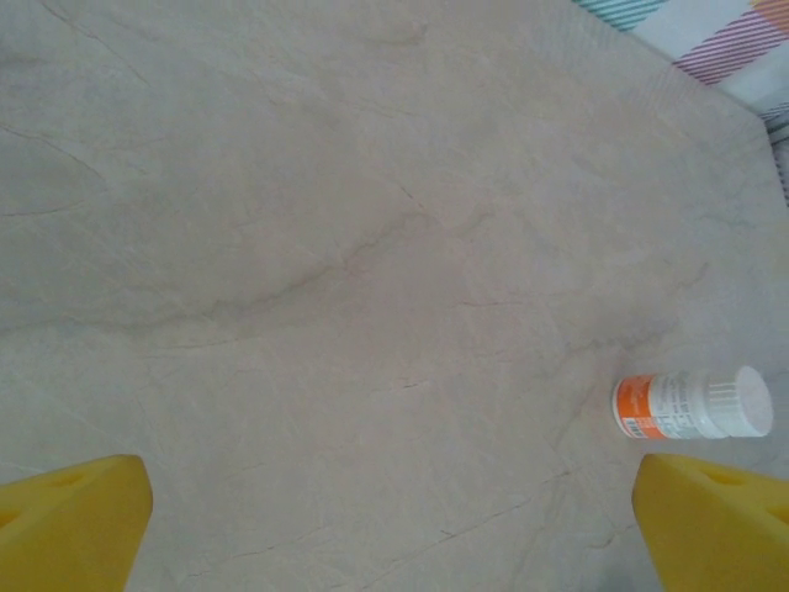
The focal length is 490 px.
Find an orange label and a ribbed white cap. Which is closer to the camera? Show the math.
Orange label: pixel (634, 412), depth ~ 32.5 cm
Ribbed white cap: pixel (737, 397), depth ~ 27.4 cm
Comparison: 27.4 < 32.5
Closer: ribbed white cap
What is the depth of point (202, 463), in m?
0.200
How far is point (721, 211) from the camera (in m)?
0.516
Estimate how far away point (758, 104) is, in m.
0.643
